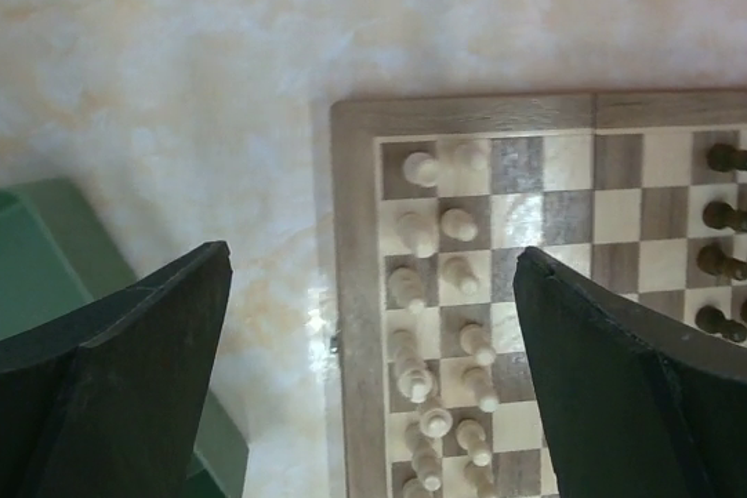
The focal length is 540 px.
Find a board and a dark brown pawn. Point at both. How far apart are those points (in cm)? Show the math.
Board: at (601, 181), depth ≈ 29.9 cm
Dark brown pawn: at (711, 261), depth ≈ 30.5 cm
Difference in the image plane ≈ 8.0 cm
Depth difference = 30.5 − 29.9 = 0.6 cm
Distance = √(difference in the image plane² + depth difference²) = √(8.0² + 0.6²) = 8.0 cm
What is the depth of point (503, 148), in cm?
29.2
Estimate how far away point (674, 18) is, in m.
0.318
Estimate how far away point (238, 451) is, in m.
0.306
